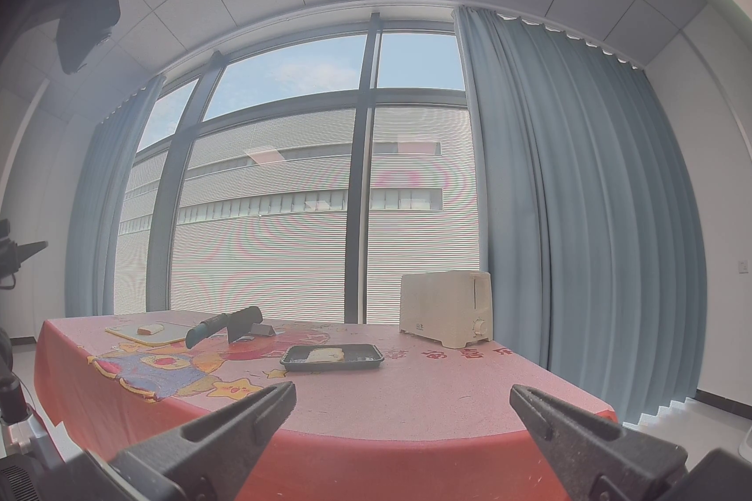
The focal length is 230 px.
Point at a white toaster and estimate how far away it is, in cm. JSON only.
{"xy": [446, 308], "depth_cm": 47.5}
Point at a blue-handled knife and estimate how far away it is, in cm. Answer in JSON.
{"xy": [212, 330], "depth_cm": 32.5}
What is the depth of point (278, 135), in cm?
118.2
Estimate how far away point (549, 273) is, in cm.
90.3
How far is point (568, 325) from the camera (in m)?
0.884
